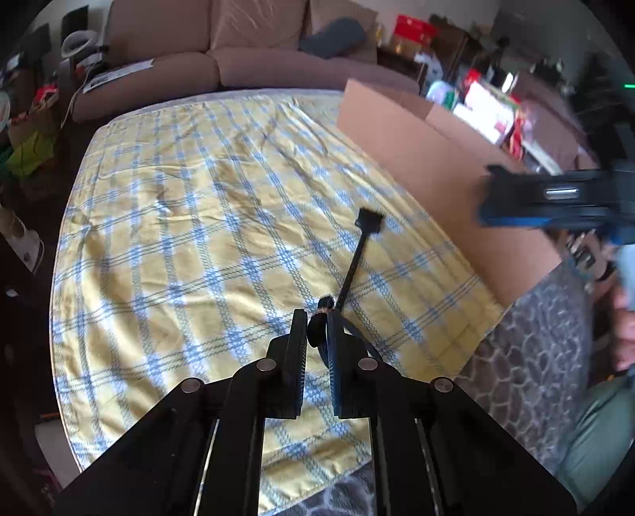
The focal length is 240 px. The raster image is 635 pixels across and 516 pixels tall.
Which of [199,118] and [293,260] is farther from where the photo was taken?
[199,118]

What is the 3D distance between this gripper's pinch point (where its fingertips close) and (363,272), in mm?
77

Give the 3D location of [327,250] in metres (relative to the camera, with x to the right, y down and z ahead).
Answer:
(0.010, -0.005, 0.200)

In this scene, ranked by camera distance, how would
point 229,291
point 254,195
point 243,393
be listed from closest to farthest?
point 243,393 < point 229,291 < point 254,195

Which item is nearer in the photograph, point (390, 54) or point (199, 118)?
point (199, 118)

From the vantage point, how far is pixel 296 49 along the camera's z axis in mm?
1044

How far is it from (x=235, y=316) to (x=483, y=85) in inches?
38.70

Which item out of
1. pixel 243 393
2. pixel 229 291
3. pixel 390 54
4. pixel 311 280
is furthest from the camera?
pixel 390 54

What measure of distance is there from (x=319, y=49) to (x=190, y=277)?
150.2cm

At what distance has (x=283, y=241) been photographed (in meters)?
0.194

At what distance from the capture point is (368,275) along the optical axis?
193 mm

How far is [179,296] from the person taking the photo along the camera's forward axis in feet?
0.484

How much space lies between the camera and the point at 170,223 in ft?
0.591

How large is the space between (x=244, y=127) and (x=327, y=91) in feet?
1.108

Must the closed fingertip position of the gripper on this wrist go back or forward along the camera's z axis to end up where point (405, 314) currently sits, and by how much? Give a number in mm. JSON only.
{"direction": "forward", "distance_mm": 47}

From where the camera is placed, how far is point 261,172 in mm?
241

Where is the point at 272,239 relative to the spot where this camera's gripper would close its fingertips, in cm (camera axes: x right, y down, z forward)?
(-3.4, -4.8, 6.3)

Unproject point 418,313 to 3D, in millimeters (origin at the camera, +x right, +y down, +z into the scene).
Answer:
(82, 46, 180)

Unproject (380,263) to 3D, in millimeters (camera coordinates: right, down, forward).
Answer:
(55, 6, 203)

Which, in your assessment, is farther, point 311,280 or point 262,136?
point 262,136

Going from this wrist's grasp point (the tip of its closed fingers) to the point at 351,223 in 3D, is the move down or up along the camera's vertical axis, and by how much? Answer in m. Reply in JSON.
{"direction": "up", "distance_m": 0.065}

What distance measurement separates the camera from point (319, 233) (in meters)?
0.209

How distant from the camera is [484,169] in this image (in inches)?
7.30

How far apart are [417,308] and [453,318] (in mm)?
39

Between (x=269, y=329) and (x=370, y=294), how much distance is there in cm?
8.1

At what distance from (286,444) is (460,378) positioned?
0.140 m

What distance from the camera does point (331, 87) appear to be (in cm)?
92.8
